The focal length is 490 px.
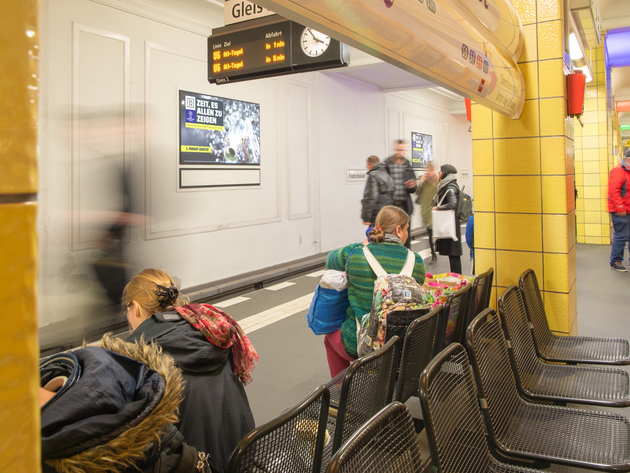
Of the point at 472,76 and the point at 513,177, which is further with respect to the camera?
the point at 513,177

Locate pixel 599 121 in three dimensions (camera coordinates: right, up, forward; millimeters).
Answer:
(5198, 2098, 9155)

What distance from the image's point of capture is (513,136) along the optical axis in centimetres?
318

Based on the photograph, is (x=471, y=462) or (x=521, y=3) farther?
(x=521, y=3)

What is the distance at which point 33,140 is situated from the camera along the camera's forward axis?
0.30 meters

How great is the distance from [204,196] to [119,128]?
4.23 ft

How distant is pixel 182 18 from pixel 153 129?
143 centimetres

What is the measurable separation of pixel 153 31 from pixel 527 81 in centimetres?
397

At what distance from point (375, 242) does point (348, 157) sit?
6651 mm

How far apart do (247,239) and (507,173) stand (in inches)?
162

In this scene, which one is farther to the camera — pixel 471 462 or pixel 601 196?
pixel 601 196

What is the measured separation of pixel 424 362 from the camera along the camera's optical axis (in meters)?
2.27

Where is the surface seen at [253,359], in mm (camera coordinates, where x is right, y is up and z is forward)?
(-232, -465, 1874)

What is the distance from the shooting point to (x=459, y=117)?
1494 cm

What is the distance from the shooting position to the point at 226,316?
5.92ft

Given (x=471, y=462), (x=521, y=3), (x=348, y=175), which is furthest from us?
(x=348, y=175)

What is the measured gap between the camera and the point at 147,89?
5217 mm

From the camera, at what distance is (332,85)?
8.51 m

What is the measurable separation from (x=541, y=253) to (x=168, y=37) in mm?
4497

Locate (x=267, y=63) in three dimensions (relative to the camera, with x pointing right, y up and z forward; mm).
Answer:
(-391, 1429, 4083)

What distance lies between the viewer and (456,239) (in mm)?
5751

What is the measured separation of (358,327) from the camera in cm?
252

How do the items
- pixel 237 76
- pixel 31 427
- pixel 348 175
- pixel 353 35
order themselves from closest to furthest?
pixel 31 427 → pixel 353 35 → pixel 237 76 → pixel 348 175
